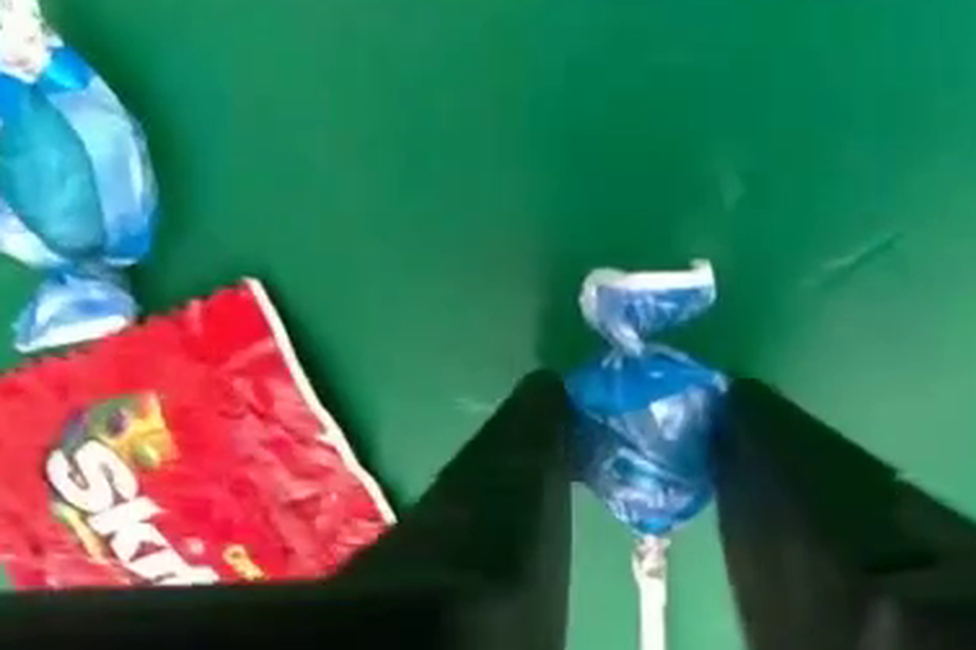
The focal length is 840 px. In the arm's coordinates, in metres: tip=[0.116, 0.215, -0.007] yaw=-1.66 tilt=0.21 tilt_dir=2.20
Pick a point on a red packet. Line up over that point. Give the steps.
Red packet: at (141, 462)
Where the gripper would land: (656, 412)
Offset right in the image ≈ -0.072 m
Offset up in the image ≈ -0.013 m
Image right, in the arm's axes = (cos(yaw), sin(yaw)) = (cos(-1.66), sin(-1.66)) = (-0.089, -0.996)
Image up, in the arm's axes = (-sin(yaw), cos(yaw)) = (0.996, -0.089)
Move = offset right × image right + offset up × image up = -0.072 × (-0.089, -0.996) + (-0.013) × (0.996, -0.089) = (-0.007, 0.073) m
New position = tip + move = (0.116, 0.215) + (-0.007, 0.073) = (0.109, 0.288) m
Length of the move = √((-0.007)² + 0.073²) = 0.073 m
Already lined up (within 0.02 m)? 0.073 ≥ 0.02, so no
